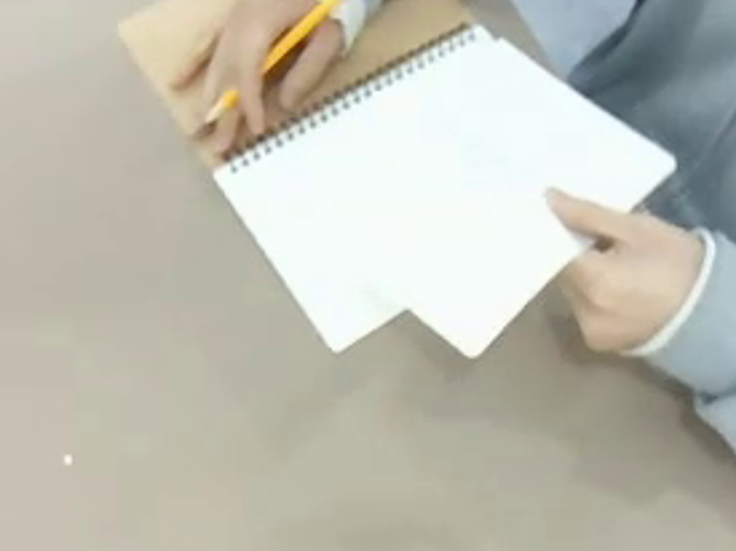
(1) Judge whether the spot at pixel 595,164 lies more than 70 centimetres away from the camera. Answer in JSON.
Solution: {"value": false}
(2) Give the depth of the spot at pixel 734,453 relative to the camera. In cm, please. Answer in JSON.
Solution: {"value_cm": 55.2}
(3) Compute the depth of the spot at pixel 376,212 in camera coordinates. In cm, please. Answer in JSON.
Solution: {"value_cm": 57.8}
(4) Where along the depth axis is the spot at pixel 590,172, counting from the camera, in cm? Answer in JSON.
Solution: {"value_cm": 54.9}
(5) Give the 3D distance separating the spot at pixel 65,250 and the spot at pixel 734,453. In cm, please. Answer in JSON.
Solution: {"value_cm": 43.0}
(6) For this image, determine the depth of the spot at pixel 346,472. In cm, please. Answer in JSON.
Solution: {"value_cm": 54.6}
